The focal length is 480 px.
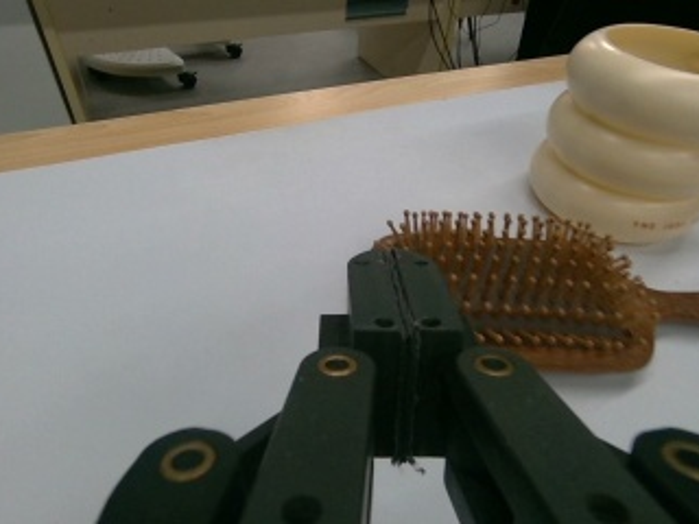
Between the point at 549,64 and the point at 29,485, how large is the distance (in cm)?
59.0

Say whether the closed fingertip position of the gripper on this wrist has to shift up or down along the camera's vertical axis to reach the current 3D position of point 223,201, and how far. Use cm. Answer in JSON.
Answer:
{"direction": "up", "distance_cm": 4.4}

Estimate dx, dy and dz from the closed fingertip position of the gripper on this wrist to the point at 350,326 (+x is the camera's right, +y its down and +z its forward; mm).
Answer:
(-7, 4, -32)

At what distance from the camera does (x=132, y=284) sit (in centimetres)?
23.6

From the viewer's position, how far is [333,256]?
0.262 m

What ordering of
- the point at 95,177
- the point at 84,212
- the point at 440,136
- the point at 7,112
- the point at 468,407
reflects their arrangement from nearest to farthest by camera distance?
the point at 468,407, the point at 84,212, the point at 95,177, the point at 440,136, the point at 7,112

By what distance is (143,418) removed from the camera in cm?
18.5

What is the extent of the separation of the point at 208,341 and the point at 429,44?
166.3cm

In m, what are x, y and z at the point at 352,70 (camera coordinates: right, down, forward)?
(0.012, -0.796, 1.973)

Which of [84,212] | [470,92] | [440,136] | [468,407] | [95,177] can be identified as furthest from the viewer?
[470,92]

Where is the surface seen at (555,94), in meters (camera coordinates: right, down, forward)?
(0.191, -0.155, 0.441)

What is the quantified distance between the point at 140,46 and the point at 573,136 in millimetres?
1279

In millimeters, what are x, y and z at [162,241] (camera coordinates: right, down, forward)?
(-104, -11, 261)

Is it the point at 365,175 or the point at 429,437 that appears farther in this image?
the point at 365,175

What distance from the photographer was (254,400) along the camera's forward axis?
195mm

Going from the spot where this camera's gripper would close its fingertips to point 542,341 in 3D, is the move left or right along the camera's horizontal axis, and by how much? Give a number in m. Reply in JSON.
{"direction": "right", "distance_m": 0.067}

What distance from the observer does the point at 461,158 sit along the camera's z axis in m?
0.347

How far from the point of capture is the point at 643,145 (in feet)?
0.804

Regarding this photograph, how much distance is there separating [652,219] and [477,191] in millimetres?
101

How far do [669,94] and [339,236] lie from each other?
17.6cm

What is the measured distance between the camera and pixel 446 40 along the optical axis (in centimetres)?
159.0

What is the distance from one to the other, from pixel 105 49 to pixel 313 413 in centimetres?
141.3

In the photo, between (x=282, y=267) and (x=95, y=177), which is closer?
(x=282, y=267)

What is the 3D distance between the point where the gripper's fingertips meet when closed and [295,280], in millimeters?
137

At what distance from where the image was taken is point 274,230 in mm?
275

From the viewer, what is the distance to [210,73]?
73.67 inches
